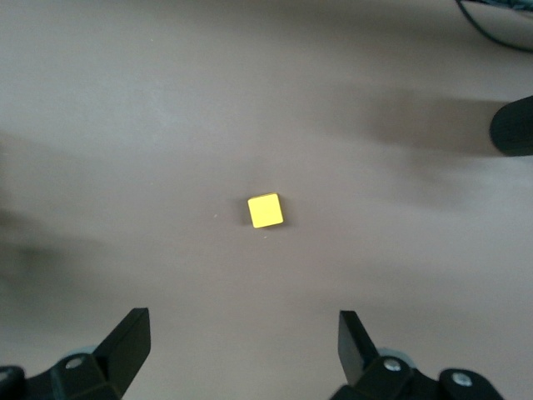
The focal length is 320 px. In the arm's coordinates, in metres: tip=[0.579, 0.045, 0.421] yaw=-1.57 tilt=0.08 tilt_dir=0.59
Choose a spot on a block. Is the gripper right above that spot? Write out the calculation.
Block: at (265, 208)
Spot straight below the gripper: (269, 224)
Offset right in the picture ~ -0.007 m
Offset up in the picture ~ 0.027 m
Picture right, in the arm's axes = (cos(yaw), sin(yaw)) = (cos(-1.57), sin(-1.57)) = (0.001, -1.000)
Picture up, in the arm's axes = (-sin(yaw), cos(yaw)) = (1.000, 0.001)
Move = offset right * picture right + offset up * picture up = -0.007 * (0.001, -1.000) + 0.027 * (1.000, 0.001) = (0.027, 0.007) m
New position = tip + move = (0.579, 0.045) + (0.027, 0.007) = (0.606, 0.052) m
Distance to move = sqrt(0.027**2 + 0.007**2) = 0.028 m
Lined up (within 0.02 m)? 0.028 >= 0.02, so no
